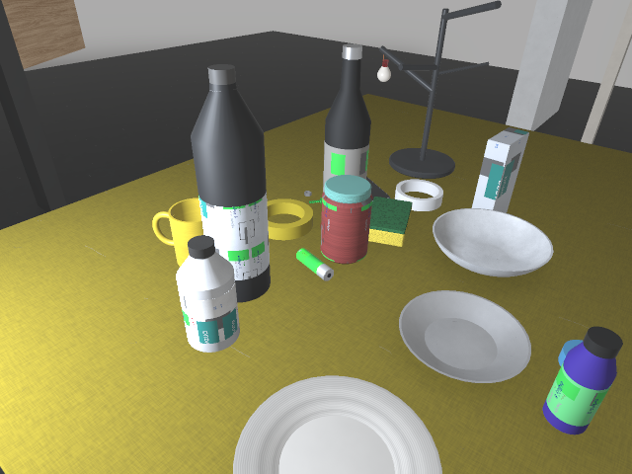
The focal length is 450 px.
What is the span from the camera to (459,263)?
2.237 ft

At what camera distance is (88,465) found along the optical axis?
1.440 ft

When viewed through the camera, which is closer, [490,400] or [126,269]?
[490,400]

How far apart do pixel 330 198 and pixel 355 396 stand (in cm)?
29.2

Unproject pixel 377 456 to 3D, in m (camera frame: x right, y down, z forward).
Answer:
(0.061, 0.218, 0.448)

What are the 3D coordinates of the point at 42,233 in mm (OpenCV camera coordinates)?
(-473, -6, 782)

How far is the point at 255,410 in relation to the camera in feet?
1.62

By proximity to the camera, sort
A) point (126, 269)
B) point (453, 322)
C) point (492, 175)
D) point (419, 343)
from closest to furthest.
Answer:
point (419, 343) → point (453, 322) → point (126, 269) → point (492, 175)

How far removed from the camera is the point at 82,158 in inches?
99.71

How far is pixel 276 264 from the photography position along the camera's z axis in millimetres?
720

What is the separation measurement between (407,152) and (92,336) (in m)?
0.79

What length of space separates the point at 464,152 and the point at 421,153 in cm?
15.9

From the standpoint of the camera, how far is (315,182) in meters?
0.97

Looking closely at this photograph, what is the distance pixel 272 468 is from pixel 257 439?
3.1 cm

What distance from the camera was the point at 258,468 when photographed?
0.43 metres

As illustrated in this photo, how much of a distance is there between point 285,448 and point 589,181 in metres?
0.90

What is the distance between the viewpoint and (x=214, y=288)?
20.21 inches

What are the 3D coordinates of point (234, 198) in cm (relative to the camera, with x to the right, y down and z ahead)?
(-10.0, -4.6, 55.2)

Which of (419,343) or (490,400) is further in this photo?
(419,343)

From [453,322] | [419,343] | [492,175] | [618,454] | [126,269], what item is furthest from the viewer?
[492,175]

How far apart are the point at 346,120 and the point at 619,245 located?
20.64 inches

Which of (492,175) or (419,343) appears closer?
(419,343)

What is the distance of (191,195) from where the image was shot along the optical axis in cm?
91.1
